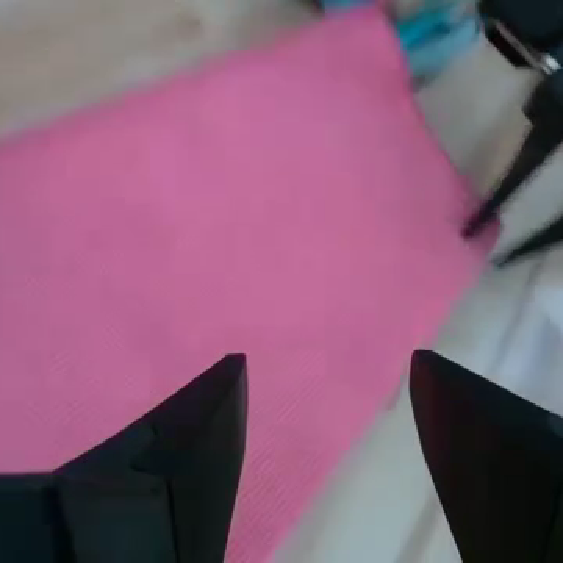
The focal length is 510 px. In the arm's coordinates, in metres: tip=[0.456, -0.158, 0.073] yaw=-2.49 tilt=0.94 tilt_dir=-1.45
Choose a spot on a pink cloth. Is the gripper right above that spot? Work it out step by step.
Pink cloth: pixel (221, 218)
Going straight down, the gripper lands at: (184, 421)
Gap right in the picture ~ 0.007 m
Gap up in the picture ~ 0.079 m
Picture right, in the arm's axes = (cos(yaw), sin(yaw)) = (cos(-2.49), sin(-2.49)) = (-0.795, -0.606)
Picture up, in the arm's axes = (-sin(yaw), cos(yaw)) = (0.606, -0.795)
Move = gap right * picture right + gap up * picture up = 0.007 * (-0.795, -0.606) + 0.079 * (0.606, -0.795) = (0.042, -0.067) m
New position = tip + move = (0.456, -0.158) + (0.042, -0.067) = (0.498, -0.225) m
Length of the move = sqrt(0.042**2 + (-0.067)**2) = 0.079 m
Lined up (within 0.02 m)? 0.079 >= 0.02, so no
